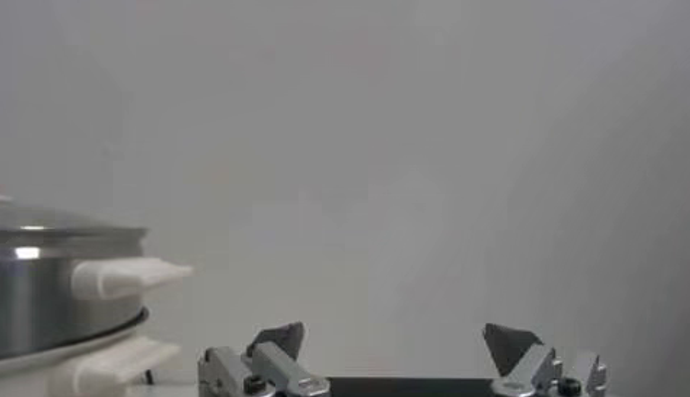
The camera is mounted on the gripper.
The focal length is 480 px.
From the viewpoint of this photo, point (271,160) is 26 inches away.
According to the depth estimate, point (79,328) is 12 inches from the camera.
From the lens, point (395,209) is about 25 inches away.
